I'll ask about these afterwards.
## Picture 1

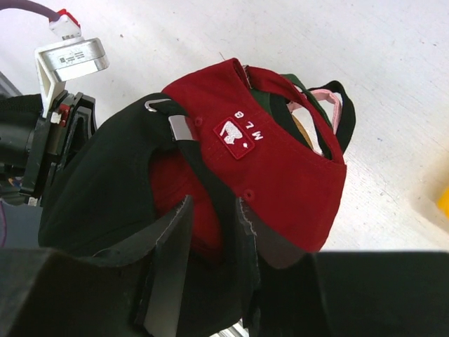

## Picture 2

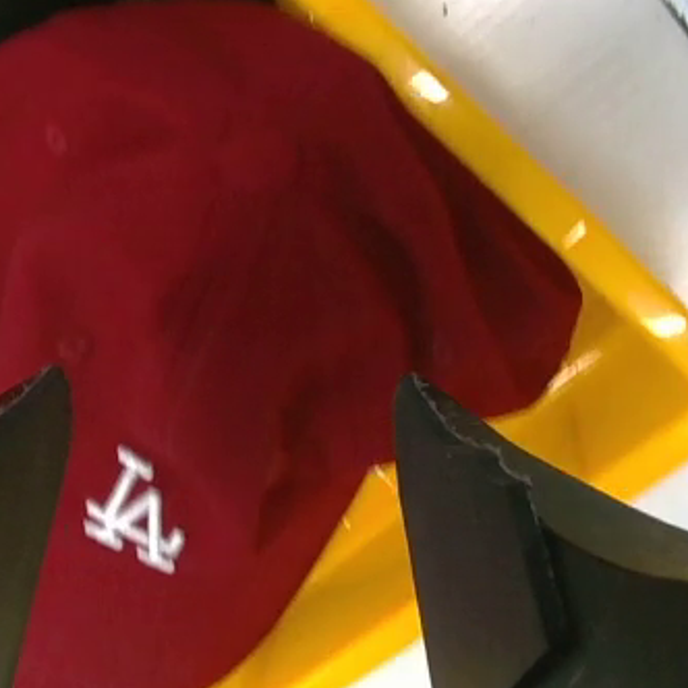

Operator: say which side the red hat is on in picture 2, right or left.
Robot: left
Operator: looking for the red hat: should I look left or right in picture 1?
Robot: right
